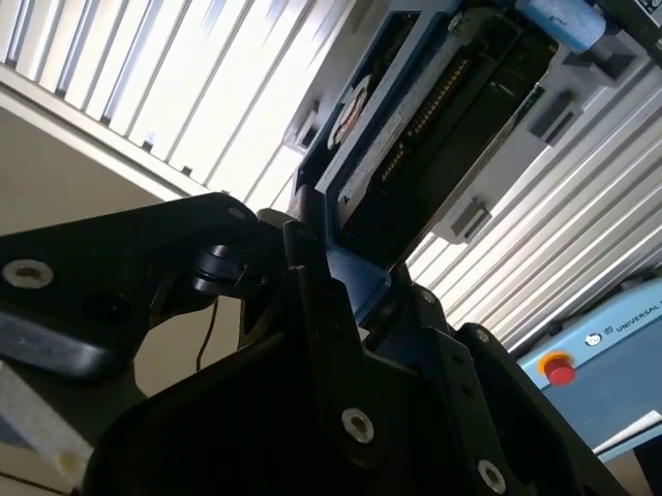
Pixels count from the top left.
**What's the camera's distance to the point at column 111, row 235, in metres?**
About 0.082m

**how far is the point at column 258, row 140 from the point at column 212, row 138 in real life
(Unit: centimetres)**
About 4.1cm

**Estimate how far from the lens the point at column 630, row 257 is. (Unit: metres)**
About 0.429m

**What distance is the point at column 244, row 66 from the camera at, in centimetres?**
About 33.9cm

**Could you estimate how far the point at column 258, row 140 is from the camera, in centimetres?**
About 36.9cm

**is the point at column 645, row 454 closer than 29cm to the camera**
No

